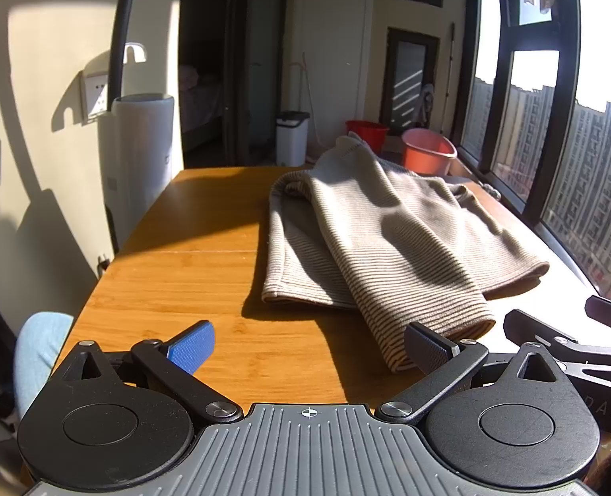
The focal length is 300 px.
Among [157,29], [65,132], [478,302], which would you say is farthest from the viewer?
[157,29]

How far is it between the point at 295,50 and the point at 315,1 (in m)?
0.498

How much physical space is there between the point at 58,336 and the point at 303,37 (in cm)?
264.5

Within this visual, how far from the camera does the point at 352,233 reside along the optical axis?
0.294 meters

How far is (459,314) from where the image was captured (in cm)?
19.1

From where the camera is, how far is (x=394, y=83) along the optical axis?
2.232m

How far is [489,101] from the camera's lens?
171.8 centimetres

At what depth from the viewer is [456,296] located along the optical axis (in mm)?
203

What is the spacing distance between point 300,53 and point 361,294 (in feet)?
8.397

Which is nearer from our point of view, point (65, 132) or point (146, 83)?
point (65, 132)

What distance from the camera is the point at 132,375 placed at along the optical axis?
84mm

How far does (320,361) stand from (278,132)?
2106 mm

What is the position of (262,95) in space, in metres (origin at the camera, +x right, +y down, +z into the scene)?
(-0.361, -1.302, 2.301)

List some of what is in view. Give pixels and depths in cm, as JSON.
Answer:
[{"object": "sleeve cuff", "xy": [388, 326], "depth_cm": 19.7}, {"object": "wooden table", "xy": [180, 267], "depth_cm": 28.9}, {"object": "white cylindrical appliance", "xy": [142, 156], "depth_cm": 47.3}, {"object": "white bin", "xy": [291, 138], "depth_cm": 204.7}, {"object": "beige striped knit garment", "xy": [387, 243], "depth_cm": 28.5}]

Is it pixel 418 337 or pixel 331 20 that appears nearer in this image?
pixel 418 337

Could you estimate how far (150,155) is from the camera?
1.575 feet

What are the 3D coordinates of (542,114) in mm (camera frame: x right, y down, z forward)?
(1205, -688, 1056)

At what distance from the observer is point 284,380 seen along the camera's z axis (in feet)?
0.607
